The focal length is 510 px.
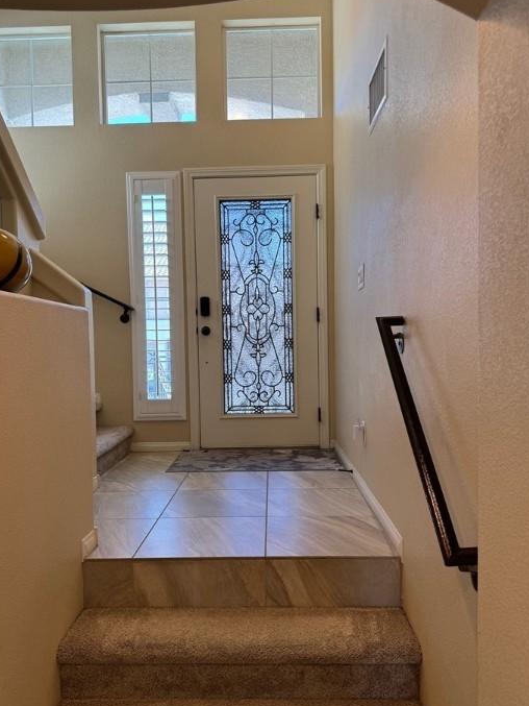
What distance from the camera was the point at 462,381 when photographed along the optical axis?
1.15 metres

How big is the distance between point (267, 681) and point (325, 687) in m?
0.18

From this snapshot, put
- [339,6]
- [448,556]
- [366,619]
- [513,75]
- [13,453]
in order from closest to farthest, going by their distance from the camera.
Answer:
1. [513,75]
2. [448,556]
3. [13,453]
4. [366,619]
5. [339,6]

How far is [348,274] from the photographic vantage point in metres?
2.95

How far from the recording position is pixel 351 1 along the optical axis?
276 cm

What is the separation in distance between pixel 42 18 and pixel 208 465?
3302 mm

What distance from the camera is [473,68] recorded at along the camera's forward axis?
1095 millimetres

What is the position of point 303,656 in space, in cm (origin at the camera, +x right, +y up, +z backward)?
(12, -95, -156)

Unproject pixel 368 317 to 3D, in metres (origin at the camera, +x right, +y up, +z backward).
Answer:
(0.48, 0.16, -2.34)

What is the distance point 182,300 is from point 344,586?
239 centimetres

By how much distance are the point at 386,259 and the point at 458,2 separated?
1080mm

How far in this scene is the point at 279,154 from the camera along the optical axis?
3630 millimetres

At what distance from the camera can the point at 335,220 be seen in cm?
348

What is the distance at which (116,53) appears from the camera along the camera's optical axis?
3.67 metres

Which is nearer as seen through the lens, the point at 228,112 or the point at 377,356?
the point at 377,356

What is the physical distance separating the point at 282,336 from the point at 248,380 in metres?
0.40

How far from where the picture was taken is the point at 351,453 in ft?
9.45

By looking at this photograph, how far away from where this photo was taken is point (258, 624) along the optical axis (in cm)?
166

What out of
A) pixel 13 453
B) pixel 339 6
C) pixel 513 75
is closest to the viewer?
pixel 513 75

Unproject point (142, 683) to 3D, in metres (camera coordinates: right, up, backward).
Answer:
(-0.39, -1.06, -1.59)

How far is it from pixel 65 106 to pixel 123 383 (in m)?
2.01

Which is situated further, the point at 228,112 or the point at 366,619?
the point at 228,112
